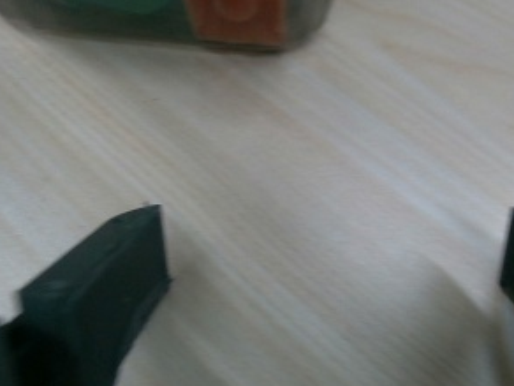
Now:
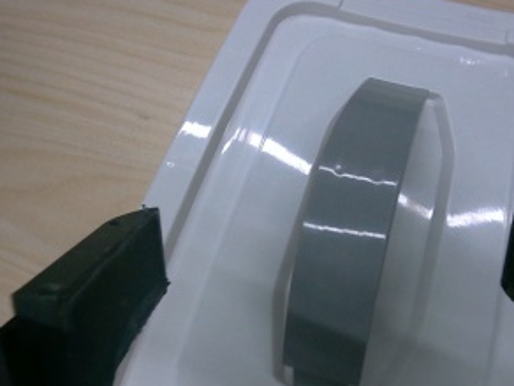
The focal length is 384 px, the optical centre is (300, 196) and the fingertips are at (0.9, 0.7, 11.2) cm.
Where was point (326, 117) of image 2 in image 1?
out of view
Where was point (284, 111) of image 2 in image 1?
out of view
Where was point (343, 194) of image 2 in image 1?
out of view
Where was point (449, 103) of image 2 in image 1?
out of view
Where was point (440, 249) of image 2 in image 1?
out of view
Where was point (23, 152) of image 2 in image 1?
[426, 24]
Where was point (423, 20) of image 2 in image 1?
out of view
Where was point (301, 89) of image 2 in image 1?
out of view
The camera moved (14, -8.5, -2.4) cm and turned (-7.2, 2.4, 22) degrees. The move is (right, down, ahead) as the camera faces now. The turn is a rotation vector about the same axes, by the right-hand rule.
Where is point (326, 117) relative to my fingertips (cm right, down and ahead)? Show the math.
Same point in image 1: out of view, so can't triangulate
Depth by eye ≈ 16.7 cm
Right of the camera = (x − centre x) × depth / focal length = (326 − 300) × 16.7 / 384 = 1.1 cm
Down from the camera = (y − centre y) × depth / focal length = (117 − 196) × 16.7 / 384 = -3.4 cm
From the fingertips = (right, down, depth) − fingertips = (1.1, -3.4, 16.7) − (0.9, 0.7, 11.2) = (0.2, -4.1, 5.5) cm
Between the fingers? no
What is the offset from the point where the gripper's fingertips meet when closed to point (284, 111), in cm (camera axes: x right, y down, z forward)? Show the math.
Same point in image 1: out of view, so can't triangulate
Depth by eye ≈ 17.1 cm
Right of the camera = (x − centre x) × depth / focal length = (284 − 300) × 17.1 / 384 = -0.7 cm
Down from the camera = (y − centre y) × depth / focal length = (111 − 196) × 17.1 / 384 = -3.8 cm
From the fingertips = (right, down, depth) − fingertips = (-0.7, -3.8, 17.1) − (0.9, 0.7, 11.2) = (-1.6, -4.5, 5.9) cm
Between the fingers? no
